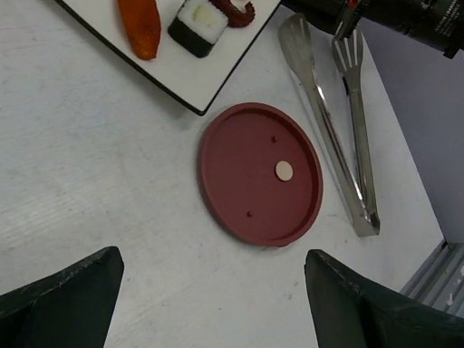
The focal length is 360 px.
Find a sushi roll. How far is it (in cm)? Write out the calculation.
Position in the image: (198, 26)
Edge pixels: (177, 11), (218, 38)
Span in the image = √((218 - 177)² + (38 - 11)²) = 49 px
Physical span ≈ 4.0 cm
Depth = focal length · physical span / span in the image = 360 · 4.0 / 49 = 29.4 cm
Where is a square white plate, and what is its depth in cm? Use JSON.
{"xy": [193, 81], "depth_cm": 31.1}
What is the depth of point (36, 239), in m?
0.240
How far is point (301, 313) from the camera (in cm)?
36.6
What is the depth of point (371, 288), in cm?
9.8
